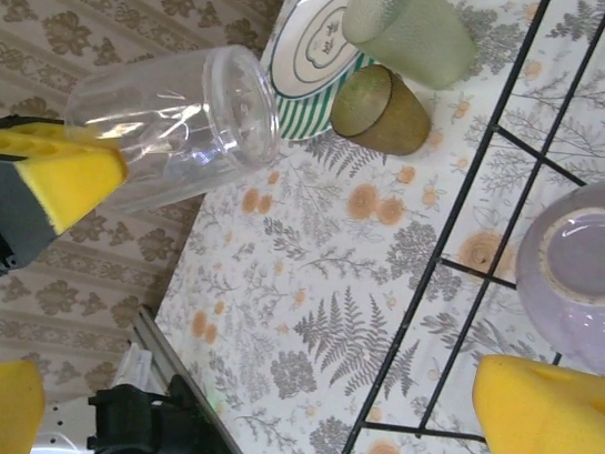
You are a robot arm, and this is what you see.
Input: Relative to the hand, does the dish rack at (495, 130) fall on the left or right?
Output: right
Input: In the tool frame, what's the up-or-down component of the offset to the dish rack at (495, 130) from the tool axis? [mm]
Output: up by 10
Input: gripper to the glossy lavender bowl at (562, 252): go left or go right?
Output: right
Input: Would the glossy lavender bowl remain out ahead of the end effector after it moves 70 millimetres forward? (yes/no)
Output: yes
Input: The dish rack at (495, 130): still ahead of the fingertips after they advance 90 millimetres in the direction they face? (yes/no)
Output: yes
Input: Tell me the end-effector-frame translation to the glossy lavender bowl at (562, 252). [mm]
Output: right by 162, down by 42, forward by 124
